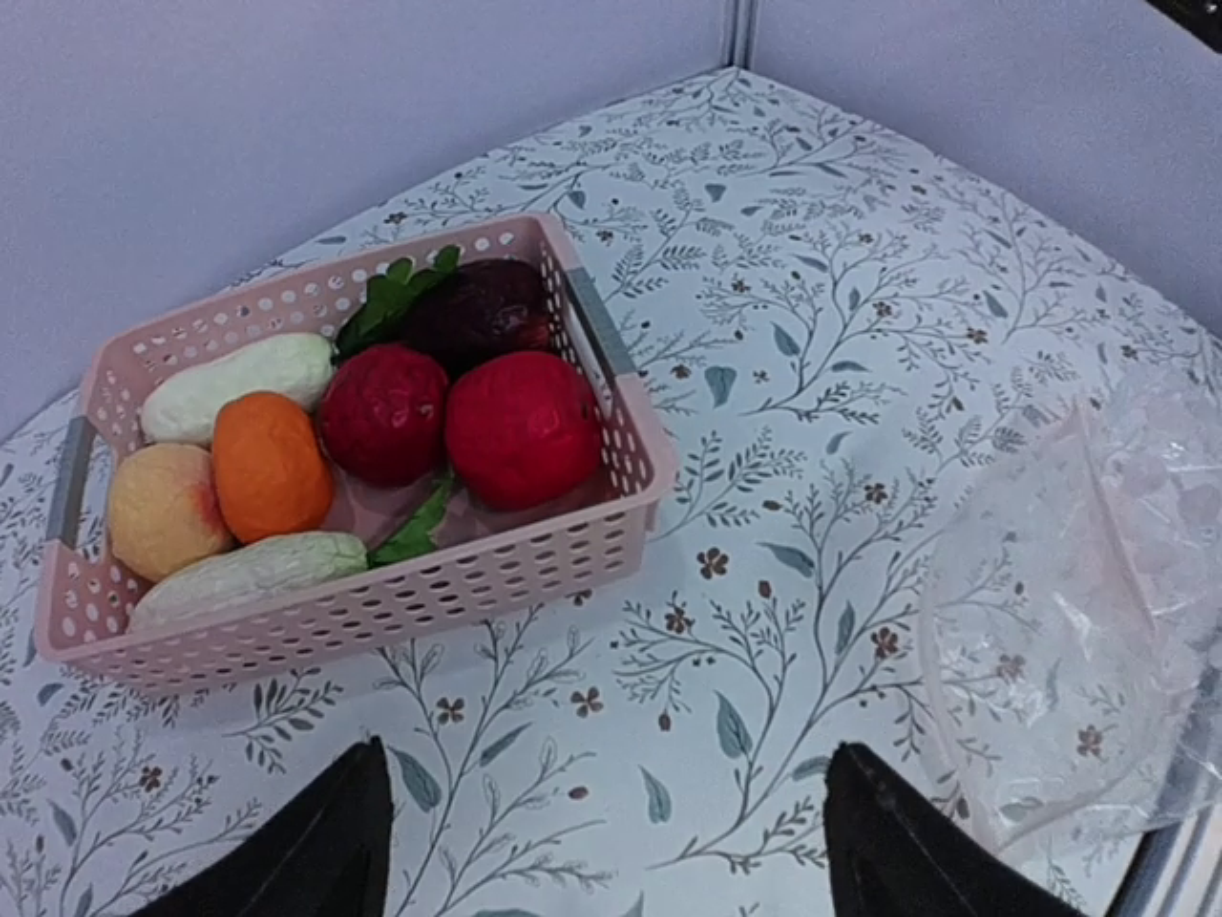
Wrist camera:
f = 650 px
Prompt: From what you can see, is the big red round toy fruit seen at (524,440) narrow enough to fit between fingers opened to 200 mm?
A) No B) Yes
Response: B

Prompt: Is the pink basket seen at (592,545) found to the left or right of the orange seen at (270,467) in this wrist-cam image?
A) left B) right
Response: B

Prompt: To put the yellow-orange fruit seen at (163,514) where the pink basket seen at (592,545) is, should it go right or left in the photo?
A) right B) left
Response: A

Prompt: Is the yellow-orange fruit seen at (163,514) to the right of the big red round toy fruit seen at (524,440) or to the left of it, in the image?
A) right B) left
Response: B

